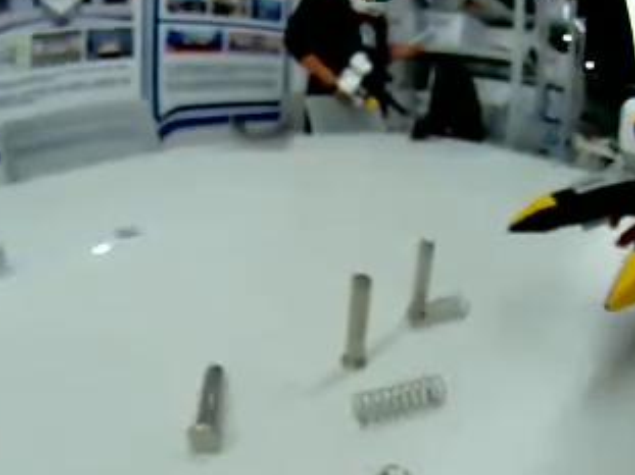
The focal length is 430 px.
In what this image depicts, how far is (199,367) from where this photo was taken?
249 millimetres

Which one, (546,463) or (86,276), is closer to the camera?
(546,463)

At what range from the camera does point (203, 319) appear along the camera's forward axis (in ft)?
0.993

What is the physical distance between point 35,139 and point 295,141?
2.395 feet

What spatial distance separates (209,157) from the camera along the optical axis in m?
0.971

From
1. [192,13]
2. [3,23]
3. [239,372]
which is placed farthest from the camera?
[192,13]

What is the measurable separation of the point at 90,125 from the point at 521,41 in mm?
2027

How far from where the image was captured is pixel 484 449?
0.192 meters

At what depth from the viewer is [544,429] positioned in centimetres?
20.5

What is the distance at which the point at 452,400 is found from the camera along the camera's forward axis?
230mm

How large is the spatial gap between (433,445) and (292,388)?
8.6 cm

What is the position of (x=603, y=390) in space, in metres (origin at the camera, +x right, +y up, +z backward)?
(0.197, -0.095, -0.235)

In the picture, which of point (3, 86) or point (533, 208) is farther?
point (3, 86)

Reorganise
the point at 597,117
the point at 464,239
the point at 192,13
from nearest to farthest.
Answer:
the point at 464,239 < the point at 192,13 < the point at 597,117

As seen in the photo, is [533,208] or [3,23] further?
[3,23]

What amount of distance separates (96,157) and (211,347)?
0.901m

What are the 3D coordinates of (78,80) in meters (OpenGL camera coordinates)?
(-1.141, 0.815, -1.801)

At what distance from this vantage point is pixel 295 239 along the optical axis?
1.537 ft

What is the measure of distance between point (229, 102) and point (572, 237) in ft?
7.463

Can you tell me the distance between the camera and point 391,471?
17.5cm

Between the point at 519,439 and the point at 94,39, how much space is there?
2.281 m

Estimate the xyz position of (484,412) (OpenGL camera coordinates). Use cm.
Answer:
(9.7, -9.7, -21.9)

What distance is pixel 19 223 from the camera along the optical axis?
52.2 centimetres
